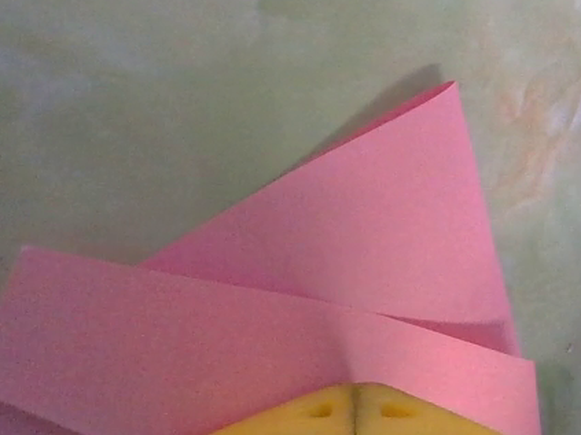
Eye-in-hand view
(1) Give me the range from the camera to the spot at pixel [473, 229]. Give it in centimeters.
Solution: About 10.4 cm.
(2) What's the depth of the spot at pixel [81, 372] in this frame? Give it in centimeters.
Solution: Maybe 6.9 cm.
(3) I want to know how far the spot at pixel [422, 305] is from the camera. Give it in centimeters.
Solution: Depth: 10.0 cm.
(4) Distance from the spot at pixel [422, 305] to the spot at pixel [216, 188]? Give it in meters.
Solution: Roughly 0.047 m in a straight line.
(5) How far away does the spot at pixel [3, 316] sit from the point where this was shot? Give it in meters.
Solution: The spot at pixel [3, 316] sits about 0.064 m away.
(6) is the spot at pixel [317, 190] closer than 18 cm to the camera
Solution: Yes
